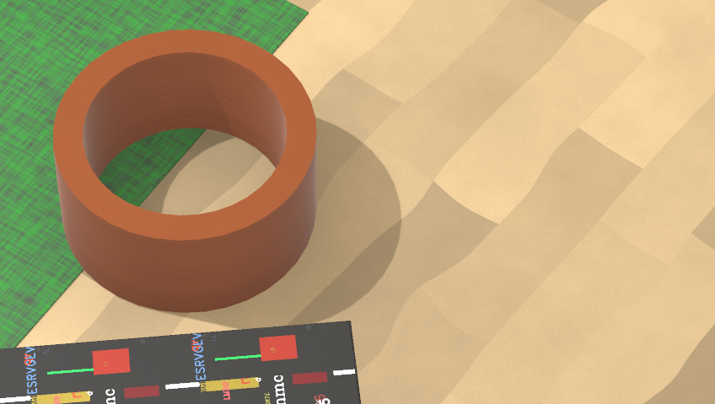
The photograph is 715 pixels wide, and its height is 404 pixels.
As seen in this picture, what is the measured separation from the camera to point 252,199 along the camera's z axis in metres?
1.035

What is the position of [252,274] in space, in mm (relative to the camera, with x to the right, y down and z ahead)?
(-39, 27, 1055)

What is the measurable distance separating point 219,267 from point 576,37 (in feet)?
0.640

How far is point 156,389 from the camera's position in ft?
3.197

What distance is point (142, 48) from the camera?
3.526ft

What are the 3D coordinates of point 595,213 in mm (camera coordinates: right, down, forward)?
(92, 4, 1093)

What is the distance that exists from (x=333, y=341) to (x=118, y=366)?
0.075m

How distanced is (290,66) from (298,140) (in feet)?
0.291

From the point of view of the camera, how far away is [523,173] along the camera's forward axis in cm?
110.3

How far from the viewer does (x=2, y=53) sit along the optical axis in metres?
1.133

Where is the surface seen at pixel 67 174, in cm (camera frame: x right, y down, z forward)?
(-10.7, -1.0, 104.0)

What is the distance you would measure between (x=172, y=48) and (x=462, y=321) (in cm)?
15.2

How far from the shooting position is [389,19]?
114.7 centimetres

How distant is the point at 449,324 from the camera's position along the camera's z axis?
106.2 cm

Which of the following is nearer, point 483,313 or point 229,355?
point 229,355

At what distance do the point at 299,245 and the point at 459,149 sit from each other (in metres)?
0.082

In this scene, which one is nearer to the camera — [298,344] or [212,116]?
[298,344]

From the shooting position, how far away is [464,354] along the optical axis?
3.459 feet

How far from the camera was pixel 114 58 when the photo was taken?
1072 mm

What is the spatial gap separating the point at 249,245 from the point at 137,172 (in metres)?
0.082
